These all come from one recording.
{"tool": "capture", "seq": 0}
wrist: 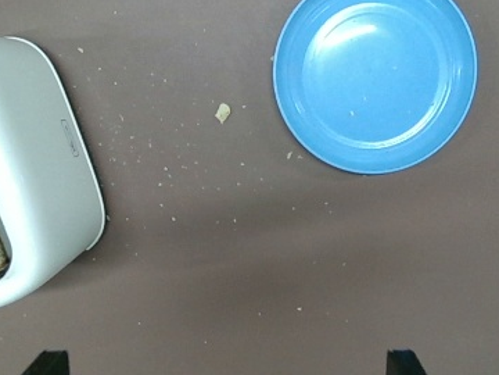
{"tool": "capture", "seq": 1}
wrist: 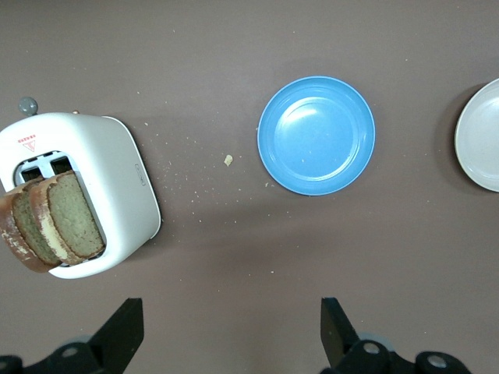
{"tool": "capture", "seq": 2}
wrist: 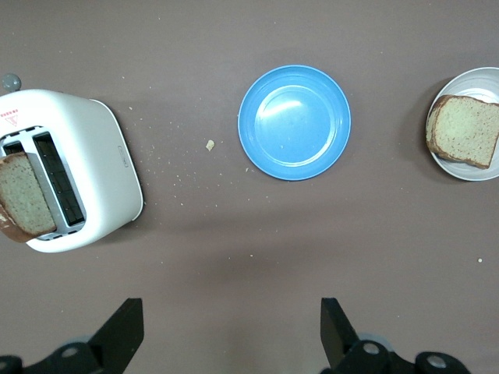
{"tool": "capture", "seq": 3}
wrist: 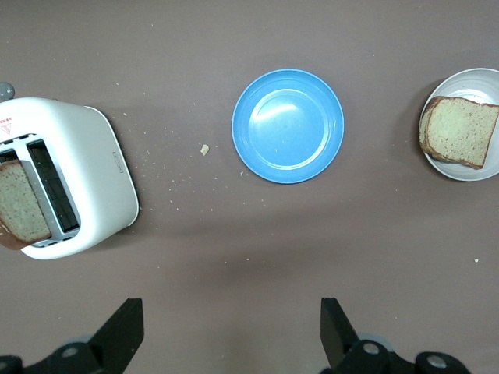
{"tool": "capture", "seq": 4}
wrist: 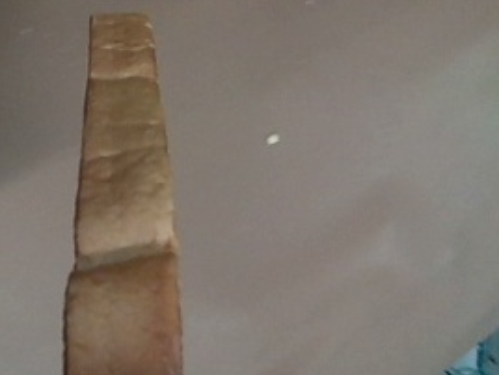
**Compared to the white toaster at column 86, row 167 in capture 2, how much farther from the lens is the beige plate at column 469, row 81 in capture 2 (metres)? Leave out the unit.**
0.124

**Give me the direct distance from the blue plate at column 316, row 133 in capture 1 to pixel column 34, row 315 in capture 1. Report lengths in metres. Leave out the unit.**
0.648

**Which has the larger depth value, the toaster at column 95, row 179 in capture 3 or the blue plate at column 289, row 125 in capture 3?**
blue plate

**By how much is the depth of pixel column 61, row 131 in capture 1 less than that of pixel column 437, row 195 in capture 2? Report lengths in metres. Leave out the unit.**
0.194

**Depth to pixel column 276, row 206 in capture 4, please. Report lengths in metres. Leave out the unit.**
0.596

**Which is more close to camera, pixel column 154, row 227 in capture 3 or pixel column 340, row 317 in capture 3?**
pixel column 340, row 317 in capture 3

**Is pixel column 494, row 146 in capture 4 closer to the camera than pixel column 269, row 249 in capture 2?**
Nope

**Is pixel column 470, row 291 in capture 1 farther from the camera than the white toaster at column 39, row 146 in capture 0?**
Yep

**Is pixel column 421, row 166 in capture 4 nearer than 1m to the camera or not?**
Yep

